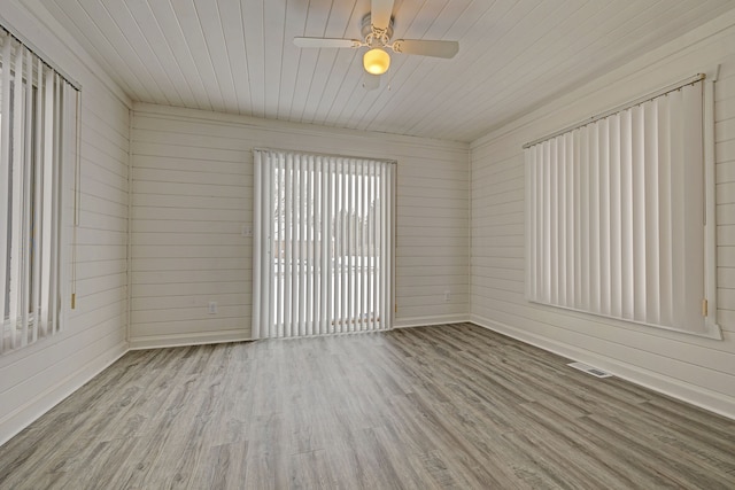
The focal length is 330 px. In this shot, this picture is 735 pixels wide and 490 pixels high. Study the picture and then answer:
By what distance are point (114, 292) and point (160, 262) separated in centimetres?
52

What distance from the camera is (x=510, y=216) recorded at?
4125mm

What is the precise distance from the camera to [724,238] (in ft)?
7.22

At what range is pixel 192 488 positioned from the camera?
1.53 metres

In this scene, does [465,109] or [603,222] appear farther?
[465,109]

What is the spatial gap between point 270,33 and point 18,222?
1.96 metres

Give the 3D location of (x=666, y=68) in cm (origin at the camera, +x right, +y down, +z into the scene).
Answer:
(227, -134, 249)

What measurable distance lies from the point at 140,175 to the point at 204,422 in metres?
2.78

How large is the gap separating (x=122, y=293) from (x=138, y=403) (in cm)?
152

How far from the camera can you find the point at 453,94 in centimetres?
333

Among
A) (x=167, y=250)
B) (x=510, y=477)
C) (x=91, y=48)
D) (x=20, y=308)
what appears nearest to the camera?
(x=510, y=477)

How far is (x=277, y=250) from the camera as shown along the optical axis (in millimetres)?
3947

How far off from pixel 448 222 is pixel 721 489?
11.8 feet

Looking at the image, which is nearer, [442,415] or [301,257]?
[442,415]

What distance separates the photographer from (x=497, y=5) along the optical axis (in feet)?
6.73

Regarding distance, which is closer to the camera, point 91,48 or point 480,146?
point 91,48

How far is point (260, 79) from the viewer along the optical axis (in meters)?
3.02

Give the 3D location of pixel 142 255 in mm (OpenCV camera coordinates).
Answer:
(-2428, 112, 3557)

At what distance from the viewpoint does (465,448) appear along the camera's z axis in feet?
6.05

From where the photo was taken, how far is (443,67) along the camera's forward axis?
2793mm

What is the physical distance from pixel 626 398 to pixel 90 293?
432cm

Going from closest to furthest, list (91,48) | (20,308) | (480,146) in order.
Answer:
(20,308)
(91,48)
(480,146)

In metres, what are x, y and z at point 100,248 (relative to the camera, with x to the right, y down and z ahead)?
(-2.39, 0.03, 2.95)
